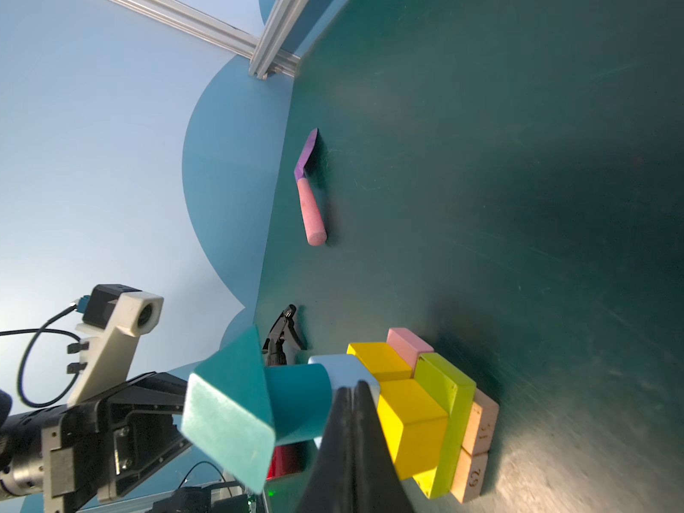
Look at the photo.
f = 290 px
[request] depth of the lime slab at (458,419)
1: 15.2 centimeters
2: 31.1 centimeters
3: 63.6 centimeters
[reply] 1
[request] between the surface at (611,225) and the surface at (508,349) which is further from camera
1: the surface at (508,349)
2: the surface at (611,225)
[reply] 1
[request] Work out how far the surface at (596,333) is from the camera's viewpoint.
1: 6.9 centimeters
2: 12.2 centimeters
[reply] 2
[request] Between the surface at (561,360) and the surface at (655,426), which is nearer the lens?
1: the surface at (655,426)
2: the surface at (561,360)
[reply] 1
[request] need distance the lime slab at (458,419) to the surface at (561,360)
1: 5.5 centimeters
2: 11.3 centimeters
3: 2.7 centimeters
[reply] 1
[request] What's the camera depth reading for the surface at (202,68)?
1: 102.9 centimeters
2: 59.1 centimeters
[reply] 2
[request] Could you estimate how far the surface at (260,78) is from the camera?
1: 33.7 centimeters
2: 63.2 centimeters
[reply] 2
